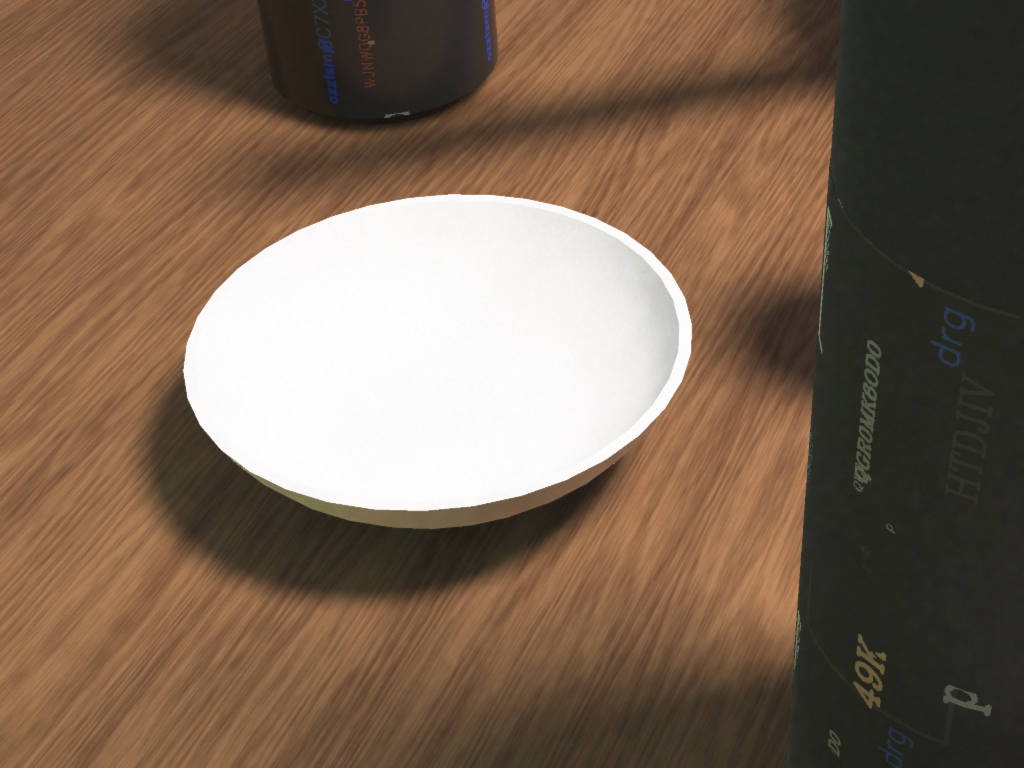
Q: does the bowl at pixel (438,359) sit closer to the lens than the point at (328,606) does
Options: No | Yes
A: No
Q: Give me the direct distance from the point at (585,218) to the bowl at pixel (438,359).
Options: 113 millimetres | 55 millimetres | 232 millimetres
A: 55 millimetres
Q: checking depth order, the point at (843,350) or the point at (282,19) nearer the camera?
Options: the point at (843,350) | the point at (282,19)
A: the point at (843,350)
